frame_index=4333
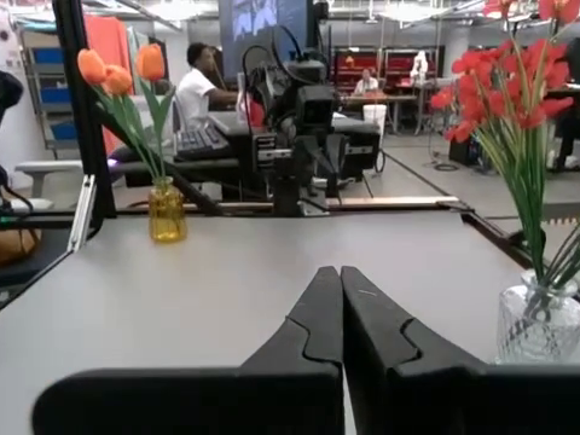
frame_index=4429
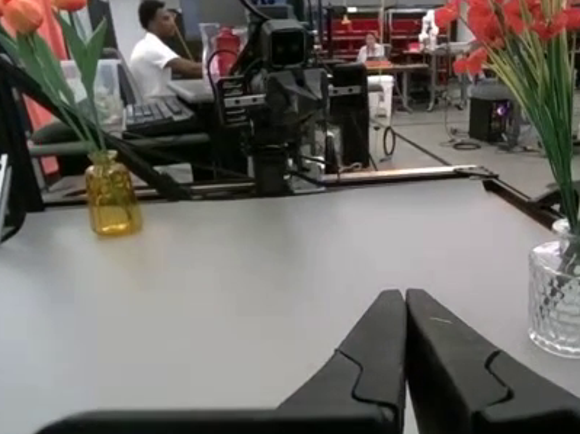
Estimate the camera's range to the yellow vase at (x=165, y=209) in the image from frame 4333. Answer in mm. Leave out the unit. 706
